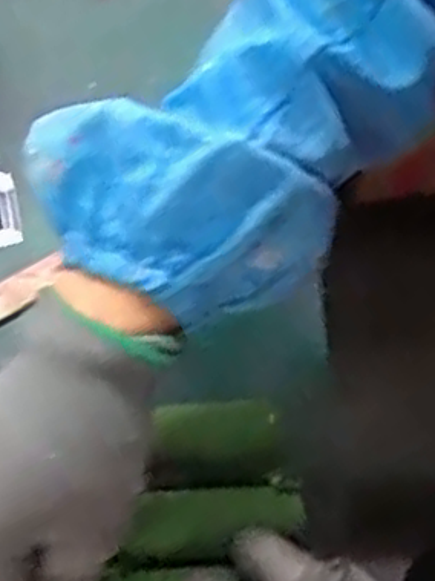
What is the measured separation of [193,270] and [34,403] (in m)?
0.07

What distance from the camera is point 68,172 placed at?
14.02 inches

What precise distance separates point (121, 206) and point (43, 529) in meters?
0.12

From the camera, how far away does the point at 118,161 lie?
341mm

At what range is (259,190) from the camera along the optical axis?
34.1 cm

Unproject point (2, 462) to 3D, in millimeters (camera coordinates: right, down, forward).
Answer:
(-73, 58, 326)

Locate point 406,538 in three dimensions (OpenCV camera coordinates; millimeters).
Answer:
(221, 292, 1192)

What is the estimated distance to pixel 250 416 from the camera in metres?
0.45

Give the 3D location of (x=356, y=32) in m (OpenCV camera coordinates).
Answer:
(0.050, -0.094, 0.353)

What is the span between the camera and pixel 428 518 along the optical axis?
1.20 meters

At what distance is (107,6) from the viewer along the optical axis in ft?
1.94

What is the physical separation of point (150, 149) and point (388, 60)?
0.09m

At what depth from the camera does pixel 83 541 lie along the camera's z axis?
1.155 ft

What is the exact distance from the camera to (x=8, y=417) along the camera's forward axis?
33.1 cm

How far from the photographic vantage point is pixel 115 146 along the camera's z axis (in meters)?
0.34
